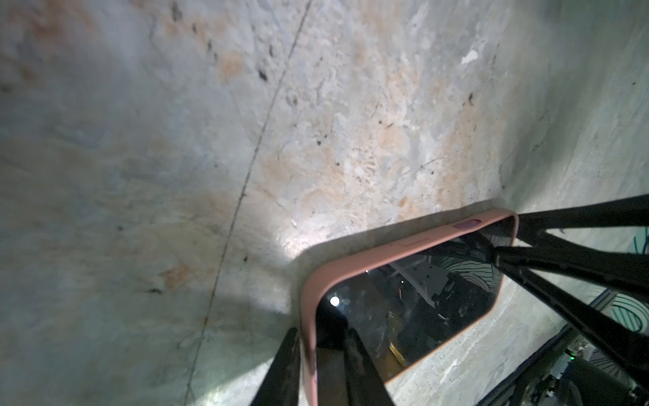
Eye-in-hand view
Q: How far ahead of the fingertips is the pink phone case @ 387,254, measured along the gripper's pointing direction?
A: Roughly 16 mm.
Q: Sideways and up-down adjustment to point the claw at the pink phone case @ 387,254?
A: 29 mm right and 29 mm up in the gripper's own frame.
